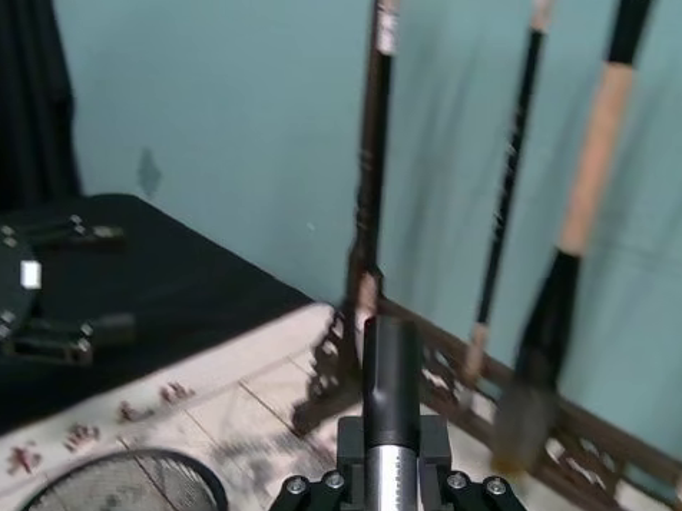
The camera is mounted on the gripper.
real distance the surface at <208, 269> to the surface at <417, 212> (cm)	28
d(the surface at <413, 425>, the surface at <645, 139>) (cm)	26
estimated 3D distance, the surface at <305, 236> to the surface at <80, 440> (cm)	28
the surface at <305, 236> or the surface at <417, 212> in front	surface at <417, 212>
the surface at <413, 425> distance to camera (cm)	16
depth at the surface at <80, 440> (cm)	40
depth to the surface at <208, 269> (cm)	64
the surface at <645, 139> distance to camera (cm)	33
